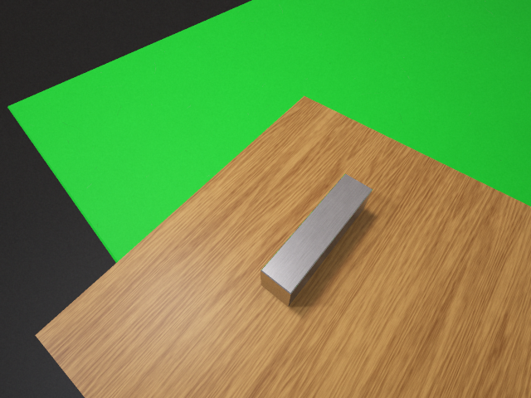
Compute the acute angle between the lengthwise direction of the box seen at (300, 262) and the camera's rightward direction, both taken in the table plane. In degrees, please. Around 51 degrees
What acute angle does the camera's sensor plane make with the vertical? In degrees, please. Around 56 degrees
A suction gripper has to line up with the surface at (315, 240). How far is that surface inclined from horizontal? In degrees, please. Around 0 degrees
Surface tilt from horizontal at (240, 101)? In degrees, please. Around 0 degrees
